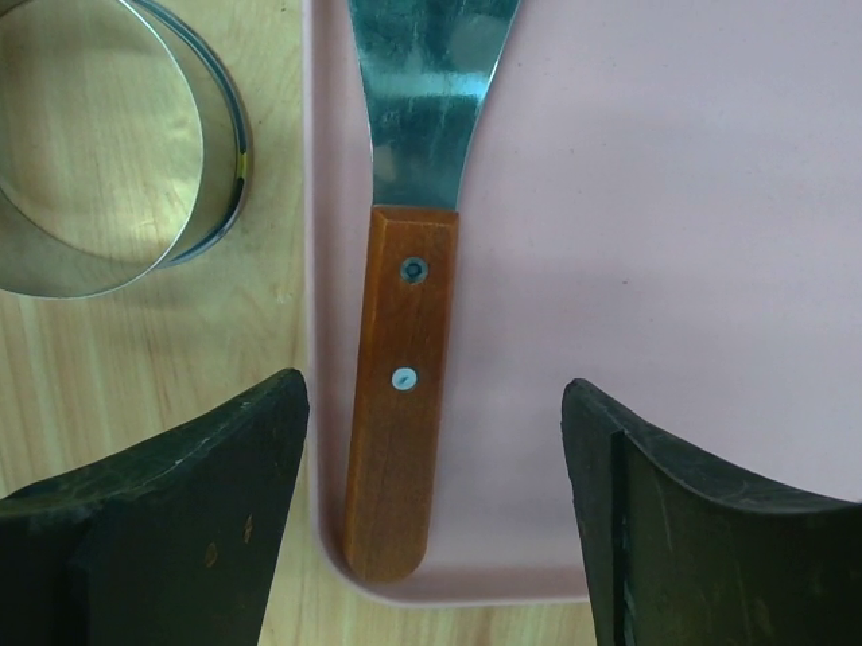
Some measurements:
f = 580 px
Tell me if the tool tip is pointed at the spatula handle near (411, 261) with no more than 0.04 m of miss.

yes

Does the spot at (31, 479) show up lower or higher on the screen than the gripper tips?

lower

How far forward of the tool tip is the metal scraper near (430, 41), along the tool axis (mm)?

approximately 61 mm

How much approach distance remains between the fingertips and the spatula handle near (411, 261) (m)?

approximately 0.022 m

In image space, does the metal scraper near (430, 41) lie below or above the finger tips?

above

